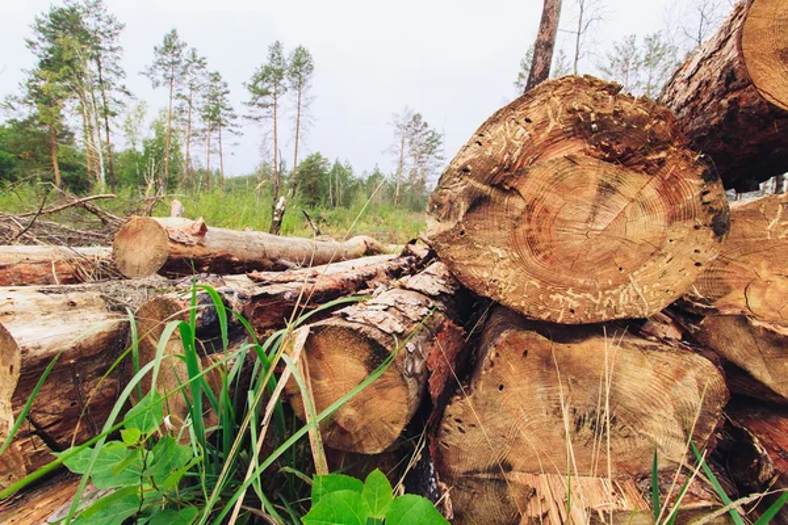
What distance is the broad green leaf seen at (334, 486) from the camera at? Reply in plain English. It's about 0.505 m away.
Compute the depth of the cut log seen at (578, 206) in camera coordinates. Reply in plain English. Depth: 0.594 m.
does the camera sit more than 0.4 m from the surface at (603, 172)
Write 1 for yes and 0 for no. 1
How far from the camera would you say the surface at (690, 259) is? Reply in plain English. Maybe 0.601 m.
